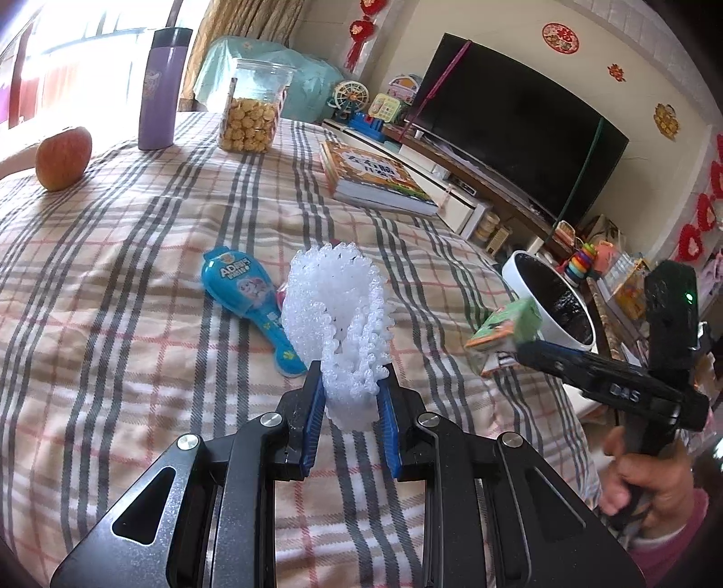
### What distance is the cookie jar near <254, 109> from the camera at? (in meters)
0.321 m

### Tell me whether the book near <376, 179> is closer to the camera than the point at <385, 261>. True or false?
false

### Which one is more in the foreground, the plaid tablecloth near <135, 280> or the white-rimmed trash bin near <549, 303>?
the plaid tablecloth

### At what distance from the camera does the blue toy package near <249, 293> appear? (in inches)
6.6 in

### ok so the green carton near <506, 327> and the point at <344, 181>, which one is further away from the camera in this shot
the point at <344, 181>

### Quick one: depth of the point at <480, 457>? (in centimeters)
6.2 cm

